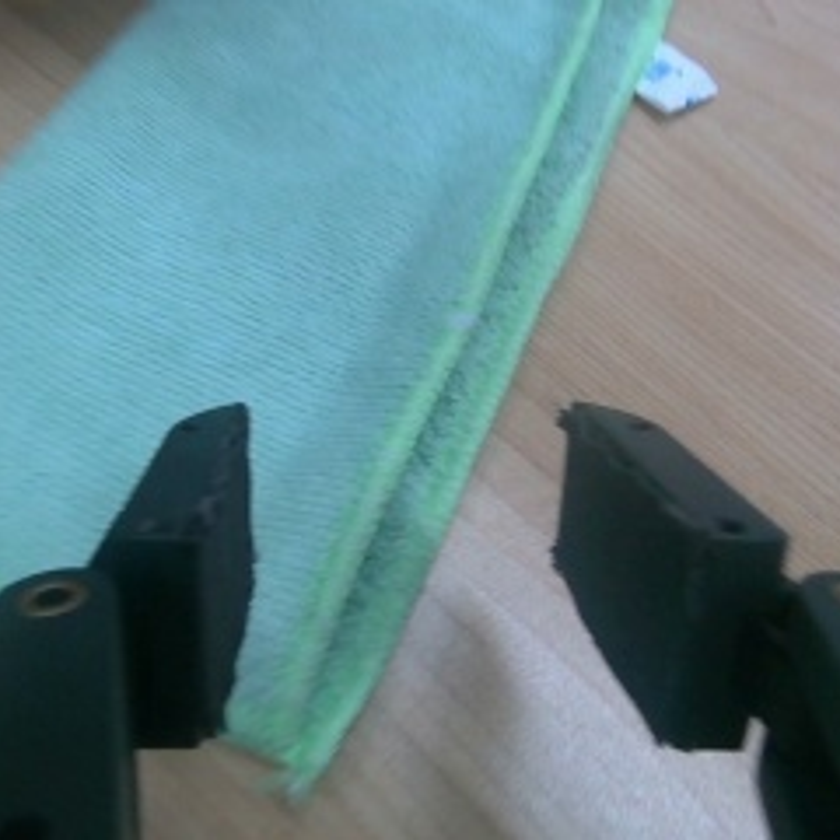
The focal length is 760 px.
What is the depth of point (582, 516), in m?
0.095
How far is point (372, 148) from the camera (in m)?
0.191
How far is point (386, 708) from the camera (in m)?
0.132
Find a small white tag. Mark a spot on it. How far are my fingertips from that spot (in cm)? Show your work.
Where the fingertips would meet: at (401, 463), depth ≈ 11.2 cm
Small white tag: at (673, 85), depth ≈ 20.6 cm
Forward = object depth - fingertip depth = 20.6 - 11.2 = 9.4 cm
Right of the fingertips ≈ 8.2 cm
Down from the fingertips ≈ -9.8 cm
Total distance = √(forward² + right² + down²) = √(9.4² + 8.2² + (-9.8)²) = 15.9 cm
